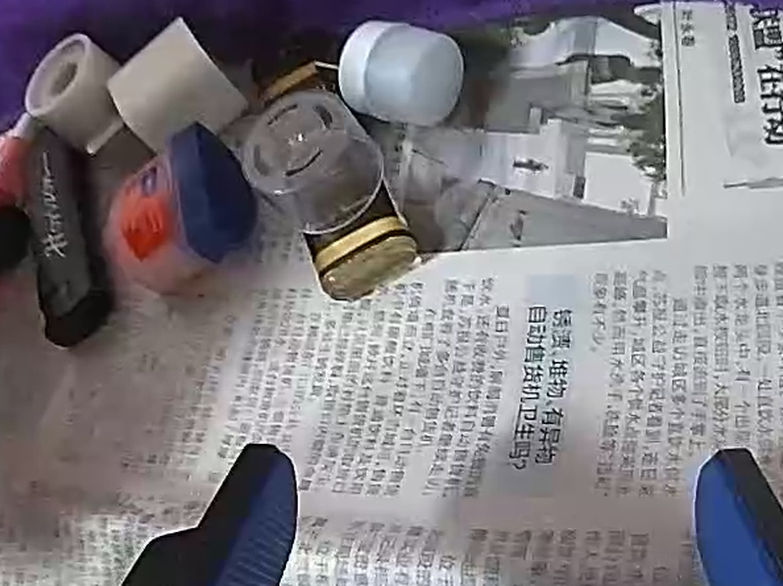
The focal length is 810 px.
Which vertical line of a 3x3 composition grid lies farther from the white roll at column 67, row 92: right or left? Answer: right
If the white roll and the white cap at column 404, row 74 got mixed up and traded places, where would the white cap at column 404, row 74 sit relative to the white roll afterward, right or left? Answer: left
